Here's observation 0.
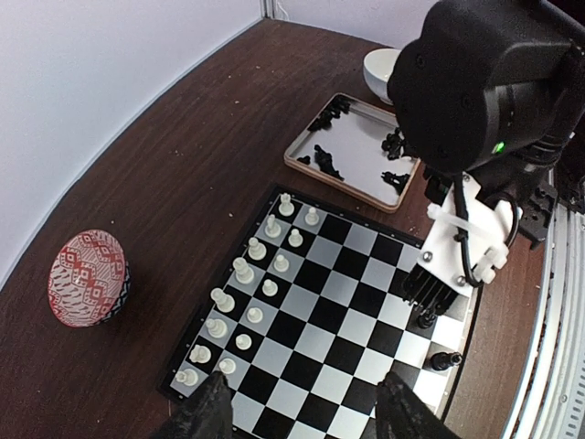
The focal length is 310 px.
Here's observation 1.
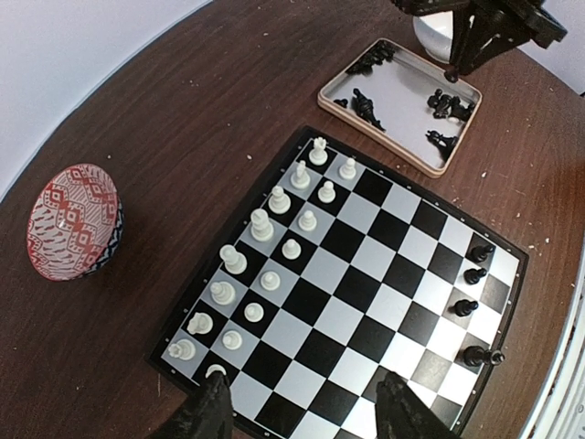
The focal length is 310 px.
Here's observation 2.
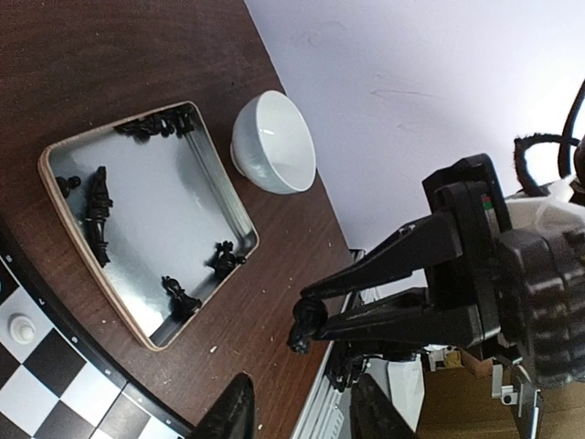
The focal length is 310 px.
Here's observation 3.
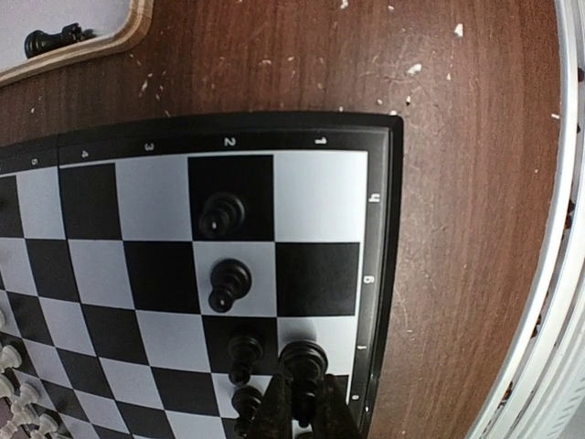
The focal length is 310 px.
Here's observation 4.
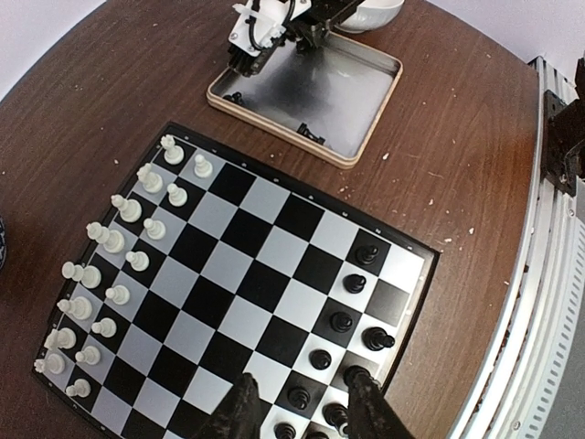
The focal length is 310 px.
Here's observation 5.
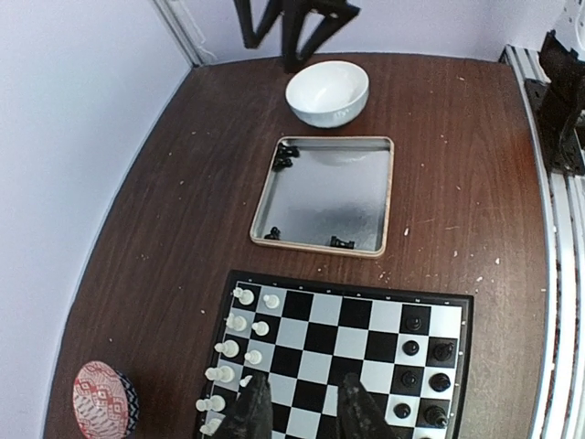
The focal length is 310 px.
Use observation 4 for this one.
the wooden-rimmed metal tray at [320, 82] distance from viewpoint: 0.316 m.
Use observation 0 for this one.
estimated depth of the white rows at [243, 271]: 0.297 m.
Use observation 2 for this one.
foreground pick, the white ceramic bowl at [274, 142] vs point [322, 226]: The white ceramic bowl at [274, 142].
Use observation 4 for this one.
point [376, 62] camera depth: 0.333 m.
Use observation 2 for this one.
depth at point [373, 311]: 0.156 m.
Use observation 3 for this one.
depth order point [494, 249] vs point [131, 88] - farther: Point [494, 249].
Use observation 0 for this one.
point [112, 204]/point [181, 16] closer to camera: Point [112, 204].
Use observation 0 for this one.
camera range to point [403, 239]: 0.344 m.
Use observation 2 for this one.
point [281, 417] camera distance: 0.329 m.
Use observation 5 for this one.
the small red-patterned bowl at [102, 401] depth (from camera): 0.333 m.
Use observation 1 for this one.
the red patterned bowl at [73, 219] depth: 0.274 m.
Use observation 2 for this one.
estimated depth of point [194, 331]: 0.251 m.
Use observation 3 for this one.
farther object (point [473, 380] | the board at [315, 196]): Point [473, 380].
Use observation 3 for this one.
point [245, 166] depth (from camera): 0.105 m.
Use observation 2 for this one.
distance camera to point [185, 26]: 0.294 m.
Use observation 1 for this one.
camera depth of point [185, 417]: 0.064 m.
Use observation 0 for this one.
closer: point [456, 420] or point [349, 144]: Point [456, 420].
